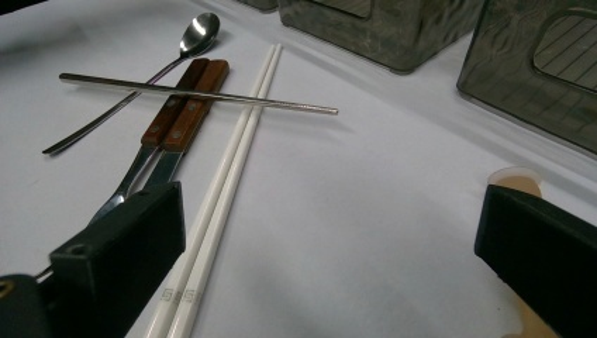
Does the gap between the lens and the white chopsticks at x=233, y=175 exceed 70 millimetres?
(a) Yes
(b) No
(a)
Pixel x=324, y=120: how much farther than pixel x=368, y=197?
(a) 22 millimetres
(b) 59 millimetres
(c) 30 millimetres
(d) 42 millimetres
(d)
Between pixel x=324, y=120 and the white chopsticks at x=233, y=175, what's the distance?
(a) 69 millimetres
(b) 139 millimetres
(a)
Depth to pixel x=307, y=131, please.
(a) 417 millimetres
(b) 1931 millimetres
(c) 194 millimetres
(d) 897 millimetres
(c)
